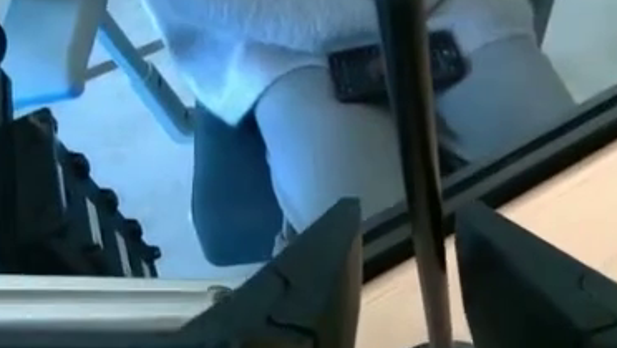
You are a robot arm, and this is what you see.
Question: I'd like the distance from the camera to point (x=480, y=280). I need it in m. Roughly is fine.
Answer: The camera is 0.09m from point (x=480, y=280).

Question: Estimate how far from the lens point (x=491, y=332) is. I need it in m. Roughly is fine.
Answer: 0.09m from the camera.

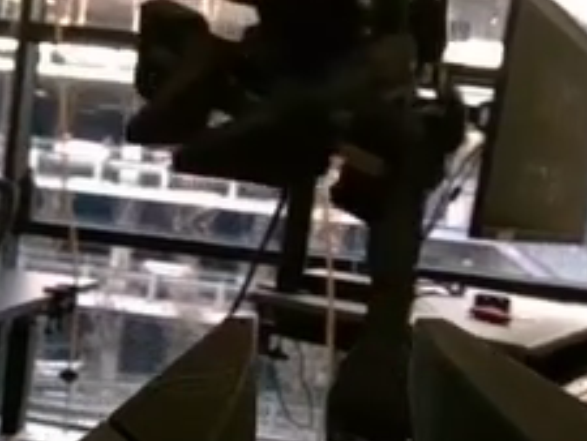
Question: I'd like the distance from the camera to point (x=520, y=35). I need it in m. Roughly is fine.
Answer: The camera is 1.16m from point (x=520, y=35).

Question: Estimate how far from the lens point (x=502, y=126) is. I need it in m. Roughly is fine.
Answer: 1.15m from the camera.

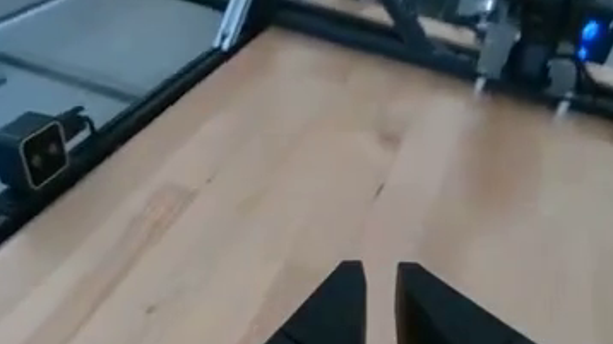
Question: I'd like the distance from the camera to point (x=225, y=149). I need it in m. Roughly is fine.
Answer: The camera is 0.53m from point (x=225, y=149).

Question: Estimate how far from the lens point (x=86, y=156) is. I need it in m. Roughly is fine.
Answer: 0.48m from the camera.

